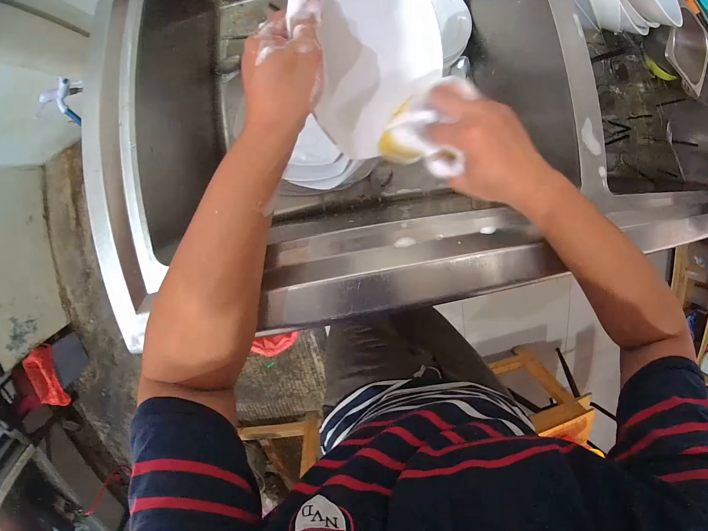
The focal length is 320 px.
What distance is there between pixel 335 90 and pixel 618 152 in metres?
0.605

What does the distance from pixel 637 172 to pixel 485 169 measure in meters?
0.569

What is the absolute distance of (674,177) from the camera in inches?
17.68

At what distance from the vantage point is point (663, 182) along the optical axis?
0.465 metres

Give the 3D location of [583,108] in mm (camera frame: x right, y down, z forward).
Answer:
(266, -195, 278)

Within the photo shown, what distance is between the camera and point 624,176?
491 millimetres

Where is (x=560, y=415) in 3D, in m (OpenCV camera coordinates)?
(0.731, 0.550, 0.895)

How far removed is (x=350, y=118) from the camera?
0.928ft

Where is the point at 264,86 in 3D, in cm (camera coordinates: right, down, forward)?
(-6.9, -12.9, 20.3)

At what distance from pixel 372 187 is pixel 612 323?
1.426 ft

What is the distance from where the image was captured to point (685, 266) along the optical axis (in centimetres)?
119.3

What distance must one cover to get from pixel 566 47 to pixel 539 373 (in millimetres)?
1222

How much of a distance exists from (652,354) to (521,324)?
128.7 cm

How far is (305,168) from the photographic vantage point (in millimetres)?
481

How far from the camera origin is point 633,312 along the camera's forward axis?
0.714 ft

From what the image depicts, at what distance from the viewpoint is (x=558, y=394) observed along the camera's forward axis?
0.993 m

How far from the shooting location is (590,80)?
26.7 cm
